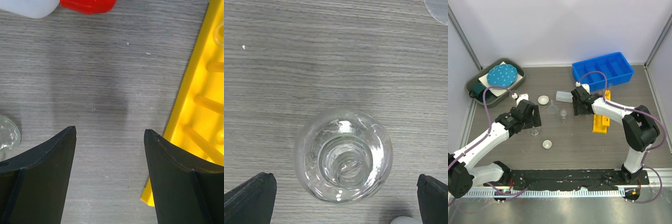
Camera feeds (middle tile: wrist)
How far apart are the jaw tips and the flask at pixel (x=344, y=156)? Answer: about 49mm
